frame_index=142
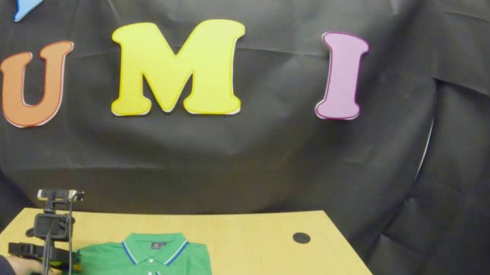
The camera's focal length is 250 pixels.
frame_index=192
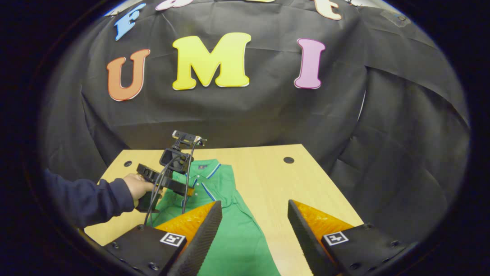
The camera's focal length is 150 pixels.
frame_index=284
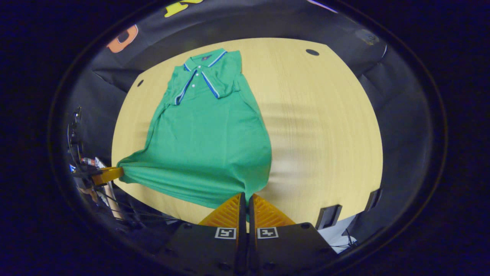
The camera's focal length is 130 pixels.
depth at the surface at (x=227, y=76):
301 mm
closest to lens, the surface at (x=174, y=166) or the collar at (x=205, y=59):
the surface at (x=174, y=166)
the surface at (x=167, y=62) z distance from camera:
409 mm
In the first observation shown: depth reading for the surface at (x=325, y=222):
734 mm
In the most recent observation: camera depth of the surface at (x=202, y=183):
227 mm
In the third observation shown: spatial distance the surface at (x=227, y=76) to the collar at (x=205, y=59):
184 mm
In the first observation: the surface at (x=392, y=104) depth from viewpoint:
728 mm
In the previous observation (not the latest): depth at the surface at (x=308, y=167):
626 mm
